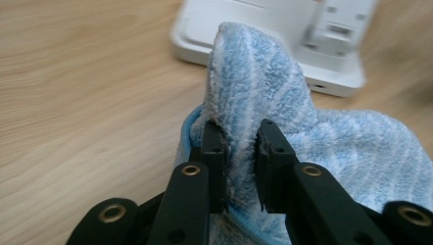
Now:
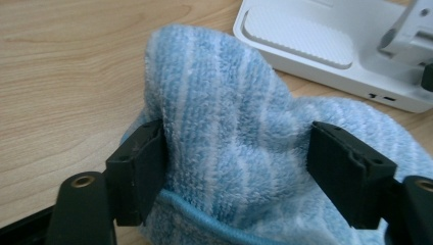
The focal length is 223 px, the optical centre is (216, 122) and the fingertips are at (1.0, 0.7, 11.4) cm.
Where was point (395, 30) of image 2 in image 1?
[312, 25]
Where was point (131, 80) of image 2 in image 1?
[74, 90]
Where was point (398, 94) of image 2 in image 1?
[326, 81]
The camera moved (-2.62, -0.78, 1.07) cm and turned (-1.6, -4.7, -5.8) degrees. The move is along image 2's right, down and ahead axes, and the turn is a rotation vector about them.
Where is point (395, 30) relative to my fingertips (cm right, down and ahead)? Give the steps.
Match in image 1: (312, 25)
Lens distortion: small
Without the rotation = (312, 25) rotated by (1.6, 4.7, 5.8) degrees = (346, 25)
Shift in x = 346 - 395 = -49 px
Pixels from centre = 346 - 216 = 130 px
Depth = (focal length * move right - pixels from centre * move ahead) / shift = (223 * (-2.62) - 130 * 1.07) / (-49) = (-584.26 - 139.1) / (-49) = -723.36 / (-49) = 14.8 cm
Right of the camera ≈ 12.0 cm
Down from the camera ≈ -6.2 cm
From the fingertips = (right, down, depth) - fingertips = (12.0, -6.2, 14.8) - (1.0, 0.7, 11.4) = (11.0, -6.9, 3.4) cm
Between the fingers? no
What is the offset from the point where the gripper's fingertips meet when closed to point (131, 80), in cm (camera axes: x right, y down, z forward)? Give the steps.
Match in image 1: (74, 90)
Lens distortion: small
Without the rotation = (74, 90) rotated by (1.6, 4.7, 5.8) degrees = (102, 73)
Shift in x = 102 - 131 = -29 px
Pixels from centre = 102 - 216 = -114 px
Depth = (focal length * move right - pixels from centre * move ahead) / shift = (223 * (-2.62) - (-114) * 1.07) / (-29) = (-584.26 - (-121.98)) / (-29) = -462.28 / (-29) = 15.9 cm
Right of the camera = (x - centre x) * depth / focal length = (131 - 216) * 15.9 / 223 = -6.1 cm
Down from the camera = (y - centre y) * depth / focal length = (80 - 122) * 15.9 / 223 = -3.0 cm
From the fingertips = (right, down, depth) - fingertips = (-6.1, -3.0, 15.9) - (1.0, 0.7, 11.4) = (-7.1, -3.7, 4.5) cm
Between the fingers? no
